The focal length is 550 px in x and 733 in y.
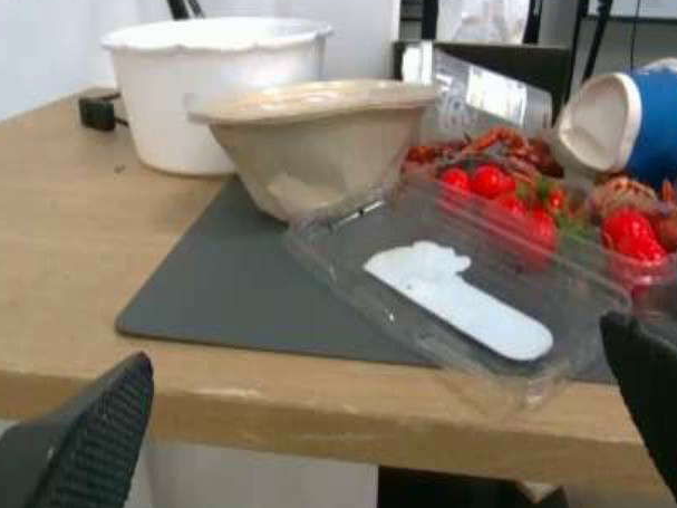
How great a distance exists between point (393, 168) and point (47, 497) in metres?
0.352

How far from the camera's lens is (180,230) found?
1.279 feet

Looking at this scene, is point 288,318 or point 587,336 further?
point 288,318

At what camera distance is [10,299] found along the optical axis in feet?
0.972

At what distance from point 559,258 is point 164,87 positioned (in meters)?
0.322

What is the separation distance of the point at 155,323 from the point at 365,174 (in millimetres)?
175

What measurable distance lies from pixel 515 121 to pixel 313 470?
2.252ft

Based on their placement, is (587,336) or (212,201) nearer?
(587,336)

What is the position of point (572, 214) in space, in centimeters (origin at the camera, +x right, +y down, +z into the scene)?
(15.6, -1.9, 36.2)

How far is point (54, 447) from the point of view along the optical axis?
8.4 centimetres

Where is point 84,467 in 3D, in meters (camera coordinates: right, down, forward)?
(-0.043, 0.027, 0.089)

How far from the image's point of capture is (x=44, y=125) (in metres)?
0.649

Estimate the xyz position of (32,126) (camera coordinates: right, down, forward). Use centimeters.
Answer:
(-35.8, -11.1, 63.7)

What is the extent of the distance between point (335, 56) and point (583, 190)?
46.9 centimetres

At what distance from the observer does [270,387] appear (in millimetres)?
236

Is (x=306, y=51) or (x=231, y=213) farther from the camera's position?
(x=306, y=51)

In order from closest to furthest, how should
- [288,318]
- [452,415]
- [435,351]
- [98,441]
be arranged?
1. [98,441]
2. [452,415]
3. [435,351]
4. [288,318]

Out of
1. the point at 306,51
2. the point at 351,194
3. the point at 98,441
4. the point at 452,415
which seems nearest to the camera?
the point at 98,441

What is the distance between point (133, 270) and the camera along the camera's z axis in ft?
1.090

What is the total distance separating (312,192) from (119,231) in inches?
5.45

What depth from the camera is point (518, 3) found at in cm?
72.0

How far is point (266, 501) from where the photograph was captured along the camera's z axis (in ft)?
3.451

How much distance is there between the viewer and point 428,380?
24.8cm
